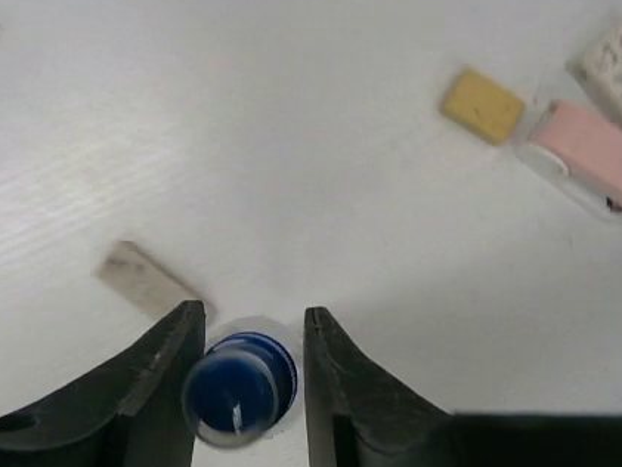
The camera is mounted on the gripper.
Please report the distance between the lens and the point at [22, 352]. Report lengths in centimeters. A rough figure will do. 26 centimeters.
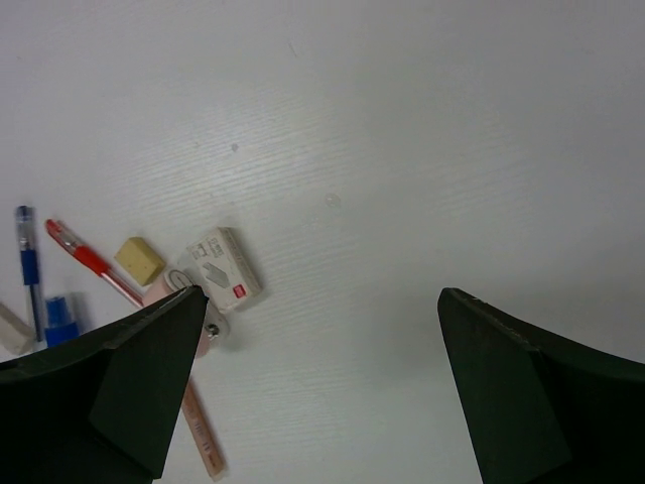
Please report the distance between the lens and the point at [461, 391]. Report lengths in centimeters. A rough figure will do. 13 centimeters.
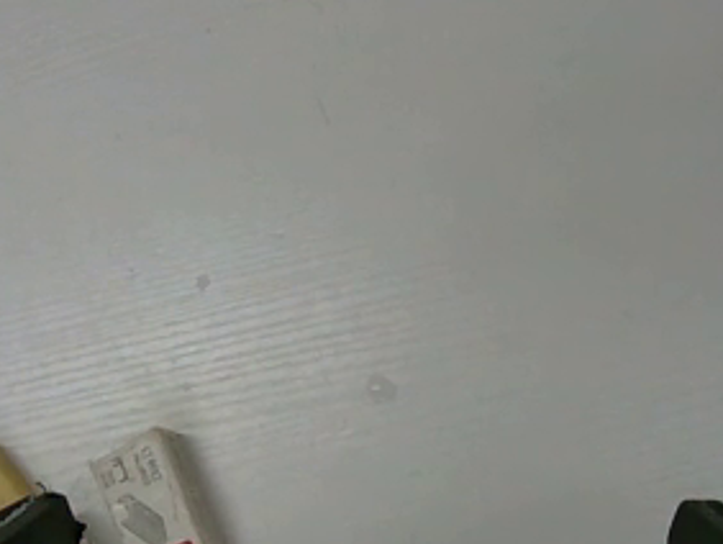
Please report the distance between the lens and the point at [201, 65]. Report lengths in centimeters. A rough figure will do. 41 centimeters.
